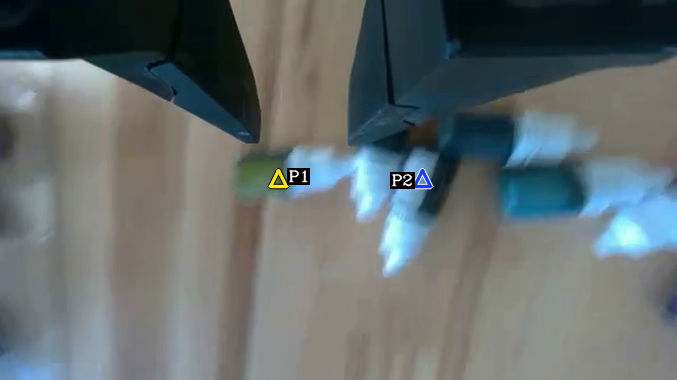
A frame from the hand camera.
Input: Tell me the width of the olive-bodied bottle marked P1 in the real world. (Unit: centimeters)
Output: 2 cm.
